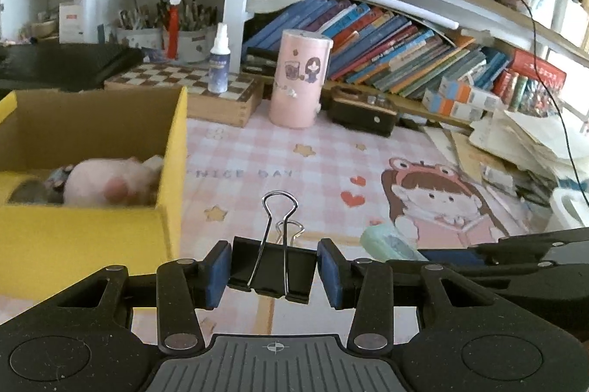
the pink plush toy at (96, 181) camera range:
25.1 cm.
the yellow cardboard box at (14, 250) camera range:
17.5 cm.
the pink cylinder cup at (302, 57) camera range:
49.0 cm.
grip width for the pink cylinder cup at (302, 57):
8.2 cm.
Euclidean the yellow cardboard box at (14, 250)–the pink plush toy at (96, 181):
9.7 cm.
